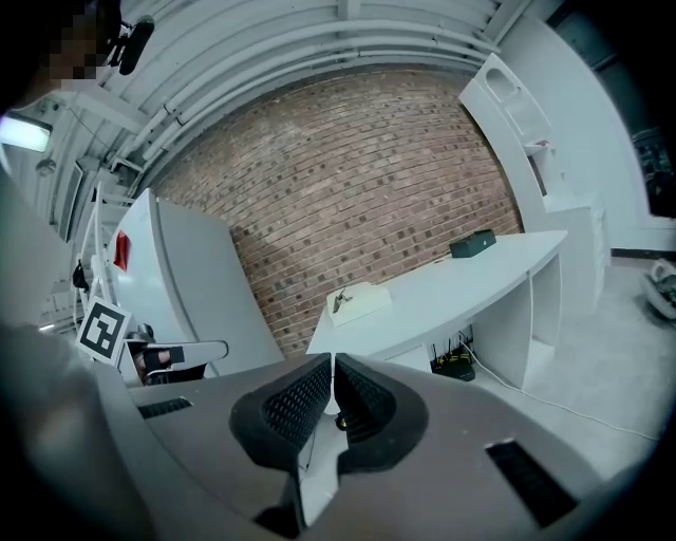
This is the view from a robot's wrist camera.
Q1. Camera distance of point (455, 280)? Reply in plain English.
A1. Estimated at 20.6 inches.

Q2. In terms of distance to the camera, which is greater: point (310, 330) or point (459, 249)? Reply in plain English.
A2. Point (310, 330) sits farther back.

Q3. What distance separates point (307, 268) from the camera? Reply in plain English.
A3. It's 38.5 inches away.

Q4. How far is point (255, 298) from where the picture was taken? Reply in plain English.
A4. 39.6 inches, roughly.

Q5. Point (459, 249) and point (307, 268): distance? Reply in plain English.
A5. It comes to 34.5 inches.

